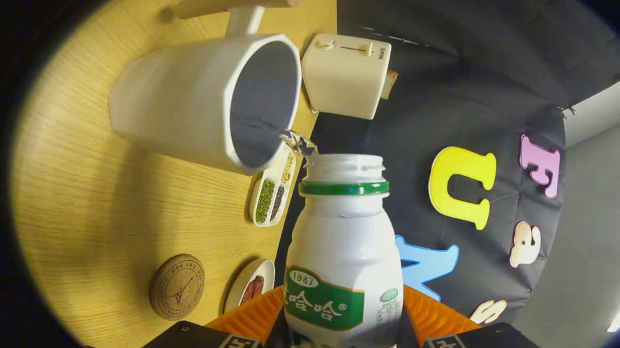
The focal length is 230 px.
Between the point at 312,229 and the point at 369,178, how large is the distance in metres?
0.03

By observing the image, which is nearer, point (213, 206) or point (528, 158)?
point (213, 206)

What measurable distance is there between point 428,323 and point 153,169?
0.22m

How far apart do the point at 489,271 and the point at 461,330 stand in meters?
0.89

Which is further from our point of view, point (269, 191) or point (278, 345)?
point (269, 191)

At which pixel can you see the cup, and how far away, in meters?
[209, 99], 0.066 meters

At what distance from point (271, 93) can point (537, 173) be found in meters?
1.09

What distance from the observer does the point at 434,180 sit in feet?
2.25

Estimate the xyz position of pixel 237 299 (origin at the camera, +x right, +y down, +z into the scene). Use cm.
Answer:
(-11.6, 20.6, 27.8)

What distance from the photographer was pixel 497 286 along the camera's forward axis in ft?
1.92

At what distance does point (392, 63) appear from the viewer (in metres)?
0.74

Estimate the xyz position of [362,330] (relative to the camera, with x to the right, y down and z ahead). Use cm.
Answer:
(2.0, 7.6, 7.4)

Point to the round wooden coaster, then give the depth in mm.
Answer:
[176,286], 179 mm

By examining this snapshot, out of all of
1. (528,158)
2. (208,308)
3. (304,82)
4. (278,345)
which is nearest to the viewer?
(278,345)

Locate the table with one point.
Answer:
(97,214)

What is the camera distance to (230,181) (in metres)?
0.30

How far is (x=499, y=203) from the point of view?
0.64 m

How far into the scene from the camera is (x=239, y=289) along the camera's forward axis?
293 millimetres

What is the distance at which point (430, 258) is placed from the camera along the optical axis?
654 millimetres

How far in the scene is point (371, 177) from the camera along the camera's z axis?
9.1 cm
